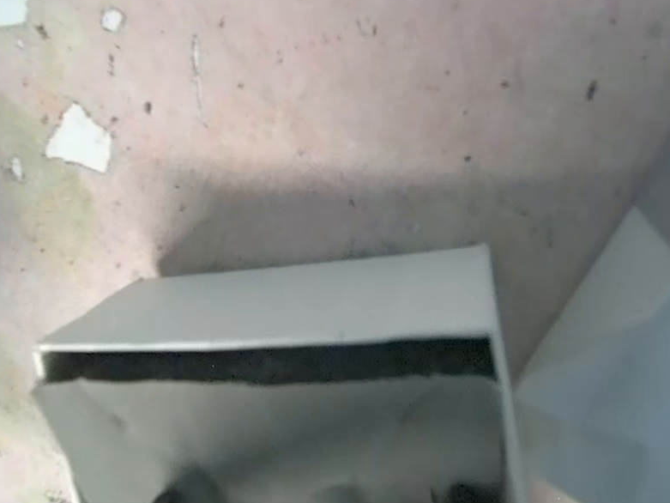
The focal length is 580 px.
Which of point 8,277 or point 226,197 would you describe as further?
point 8,277

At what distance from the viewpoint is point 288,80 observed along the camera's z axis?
104mm

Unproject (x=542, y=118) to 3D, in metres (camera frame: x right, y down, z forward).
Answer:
(0.034, -0.021, 0.095)

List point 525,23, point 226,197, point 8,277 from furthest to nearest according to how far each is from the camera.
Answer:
point 8,277
point 226,197
point 525,23

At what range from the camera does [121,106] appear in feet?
0.375

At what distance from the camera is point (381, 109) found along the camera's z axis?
0.101 m

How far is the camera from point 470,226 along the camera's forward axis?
0.340ft

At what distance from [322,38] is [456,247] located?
4.2cm

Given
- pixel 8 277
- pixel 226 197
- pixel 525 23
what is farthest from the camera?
pixel 8 277

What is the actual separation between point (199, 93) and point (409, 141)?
41mm

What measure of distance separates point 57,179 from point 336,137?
65 mm

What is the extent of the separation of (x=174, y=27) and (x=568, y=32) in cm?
7.0

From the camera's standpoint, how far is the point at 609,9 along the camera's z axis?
0.289 ft

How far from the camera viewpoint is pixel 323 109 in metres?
0.104

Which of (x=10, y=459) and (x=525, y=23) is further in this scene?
(x=10, y=459)

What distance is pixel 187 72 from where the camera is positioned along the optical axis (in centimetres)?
10.8

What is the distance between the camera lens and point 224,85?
0.352ft

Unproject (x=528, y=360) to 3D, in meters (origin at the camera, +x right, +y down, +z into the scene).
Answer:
(0.034, 0.017, 0.108)

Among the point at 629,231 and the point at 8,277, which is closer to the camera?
the point at 629,231

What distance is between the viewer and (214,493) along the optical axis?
9.4 cm

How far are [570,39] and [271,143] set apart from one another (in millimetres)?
54

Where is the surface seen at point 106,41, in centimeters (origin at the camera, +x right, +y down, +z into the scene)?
(-4.6, -4.0, 11.1)
